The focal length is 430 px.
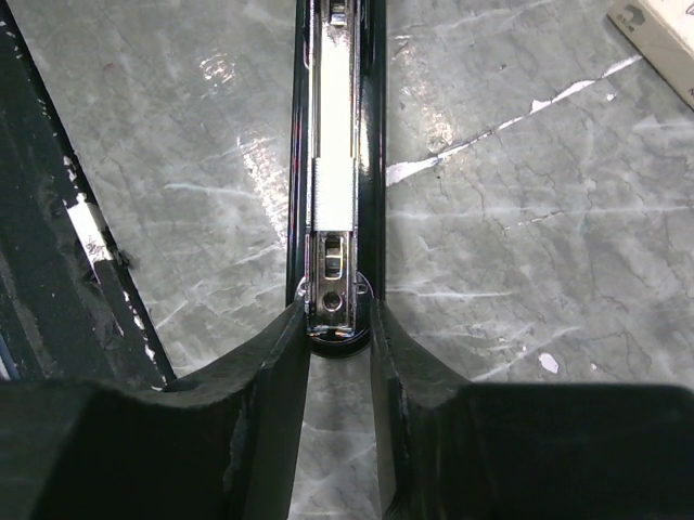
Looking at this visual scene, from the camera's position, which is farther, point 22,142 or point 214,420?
point 22,142

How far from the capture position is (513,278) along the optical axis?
0.506 ft

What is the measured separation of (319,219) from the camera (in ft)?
0.47

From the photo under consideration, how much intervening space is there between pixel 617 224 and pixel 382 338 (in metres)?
0.10

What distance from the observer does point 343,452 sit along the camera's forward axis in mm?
163

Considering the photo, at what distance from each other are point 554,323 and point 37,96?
0.738 feet

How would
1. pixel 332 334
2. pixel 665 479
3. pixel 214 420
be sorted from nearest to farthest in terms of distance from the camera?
pixel 665 479 < pixel 214 420 < pixel 332 334

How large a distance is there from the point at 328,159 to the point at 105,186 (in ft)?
0.32

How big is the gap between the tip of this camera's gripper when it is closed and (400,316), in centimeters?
2.5

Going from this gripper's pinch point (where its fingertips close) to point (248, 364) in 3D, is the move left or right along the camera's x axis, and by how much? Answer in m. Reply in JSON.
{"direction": "left", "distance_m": 0.017}

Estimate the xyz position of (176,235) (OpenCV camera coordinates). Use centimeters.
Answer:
(-7.2, -0.9, 17.1)

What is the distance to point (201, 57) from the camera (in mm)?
168

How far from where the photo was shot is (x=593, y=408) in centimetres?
3.3

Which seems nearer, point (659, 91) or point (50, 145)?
point (659, 91)

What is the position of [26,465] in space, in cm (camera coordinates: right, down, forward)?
(-2.4, 1.5, 3.0)

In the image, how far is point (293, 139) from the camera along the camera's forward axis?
6.33 inches

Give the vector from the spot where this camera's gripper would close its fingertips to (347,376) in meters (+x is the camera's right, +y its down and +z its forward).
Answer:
(0.002, 0.027, 0.013)

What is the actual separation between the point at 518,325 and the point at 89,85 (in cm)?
19.6

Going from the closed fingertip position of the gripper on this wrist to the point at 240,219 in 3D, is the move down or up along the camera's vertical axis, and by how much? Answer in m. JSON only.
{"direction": "up", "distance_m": 0.034}

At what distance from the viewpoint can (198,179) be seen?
0.555 feet

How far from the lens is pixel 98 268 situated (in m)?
0.17

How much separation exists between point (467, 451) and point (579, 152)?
0.481ft

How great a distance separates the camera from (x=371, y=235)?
153mm

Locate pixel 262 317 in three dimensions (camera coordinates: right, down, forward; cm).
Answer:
(-3.6, 2.3, 16.7)

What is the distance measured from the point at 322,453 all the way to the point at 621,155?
15.5cm

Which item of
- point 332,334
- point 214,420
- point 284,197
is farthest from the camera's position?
point 284,197
